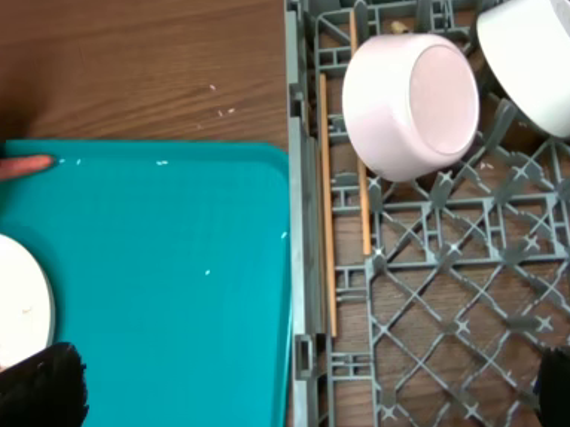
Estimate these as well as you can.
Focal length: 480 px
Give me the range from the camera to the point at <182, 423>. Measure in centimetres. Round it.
43
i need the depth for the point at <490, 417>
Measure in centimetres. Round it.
37
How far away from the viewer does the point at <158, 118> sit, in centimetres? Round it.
51
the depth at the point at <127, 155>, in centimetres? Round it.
50
